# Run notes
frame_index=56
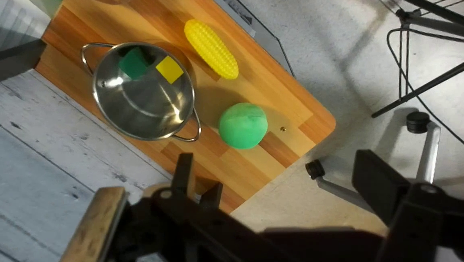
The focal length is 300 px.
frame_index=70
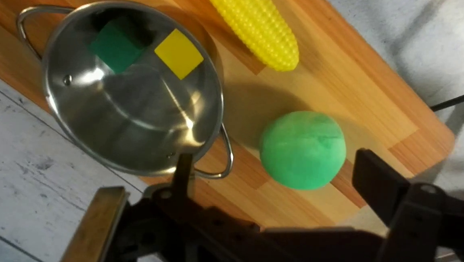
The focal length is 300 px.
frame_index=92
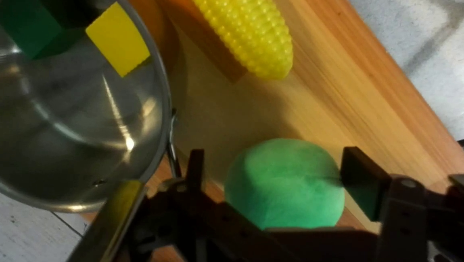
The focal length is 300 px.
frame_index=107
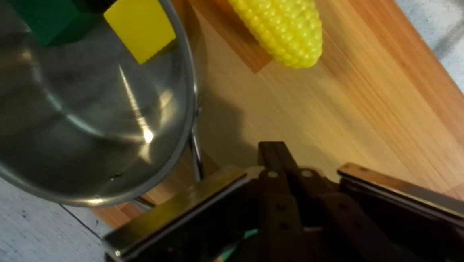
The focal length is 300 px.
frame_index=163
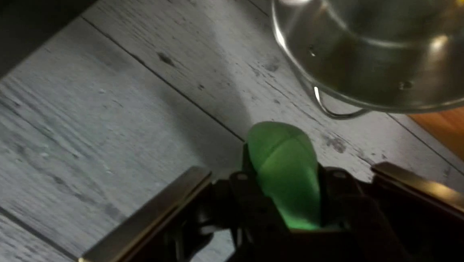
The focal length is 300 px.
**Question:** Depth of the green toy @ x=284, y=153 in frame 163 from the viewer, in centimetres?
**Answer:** approximately 12.9 centimeters

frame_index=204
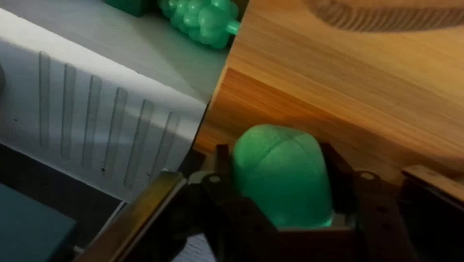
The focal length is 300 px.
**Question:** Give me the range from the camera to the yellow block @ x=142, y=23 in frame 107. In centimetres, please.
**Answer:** approximately 14.8 centimeters

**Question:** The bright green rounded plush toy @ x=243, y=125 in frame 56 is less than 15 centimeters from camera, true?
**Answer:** no

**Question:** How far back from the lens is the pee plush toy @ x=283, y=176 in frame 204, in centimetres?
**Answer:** approximately 13.4 centimeters

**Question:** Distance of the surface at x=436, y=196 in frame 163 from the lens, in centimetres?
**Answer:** approximately 11.0 centimeters

